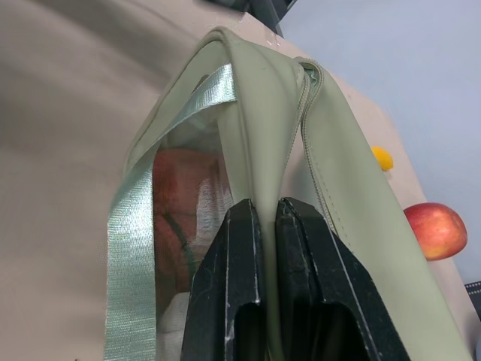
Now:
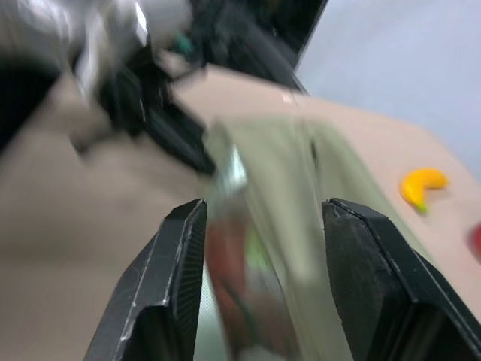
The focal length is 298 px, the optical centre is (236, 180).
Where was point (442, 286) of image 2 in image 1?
on the gripper
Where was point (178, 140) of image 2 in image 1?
moved
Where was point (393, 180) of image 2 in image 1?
hidden
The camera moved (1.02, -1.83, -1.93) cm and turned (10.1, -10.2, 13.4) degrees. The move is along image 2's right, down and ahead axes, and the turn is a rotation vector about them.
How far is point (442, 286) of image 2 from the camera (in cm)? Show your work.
In image 1: it moves with the camera, so can't triangulate
Estimated depth ≈ 6.1 cm
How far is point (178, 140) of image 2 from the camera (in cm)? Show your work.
In image 1: it moved, so can't triangulate
Estimated depth ≈ 20.9 cm
